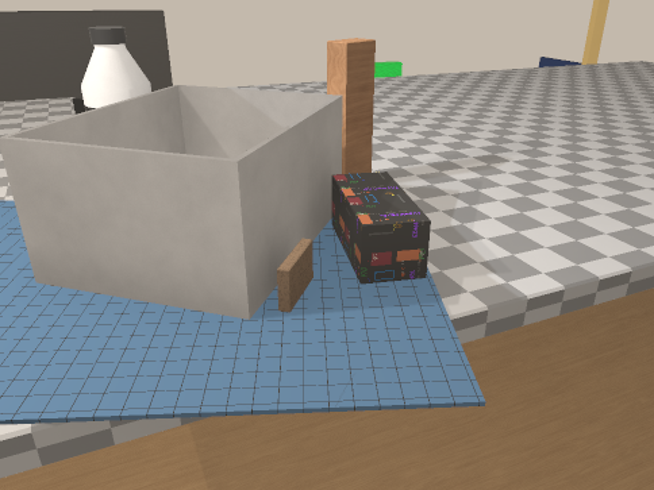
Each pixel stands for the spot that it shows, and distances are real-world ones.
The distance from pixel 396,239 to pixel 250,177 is 11.8cm.
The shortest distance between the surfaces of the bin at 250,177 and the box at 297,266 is 1.4cm.
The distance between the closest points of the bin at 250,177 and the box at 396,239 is 0.5cm.
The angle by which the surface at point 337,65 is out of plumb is 0 degrees.
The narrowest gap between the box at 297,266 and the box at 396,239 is 3.3cm.
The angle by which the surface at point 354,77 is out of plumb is 0 degrees.
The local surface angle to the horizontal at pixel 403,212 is 0 degrees.
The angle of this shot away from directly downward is 65 degrees.
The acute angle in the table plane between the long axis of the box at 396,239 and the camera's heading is 10 degrees.
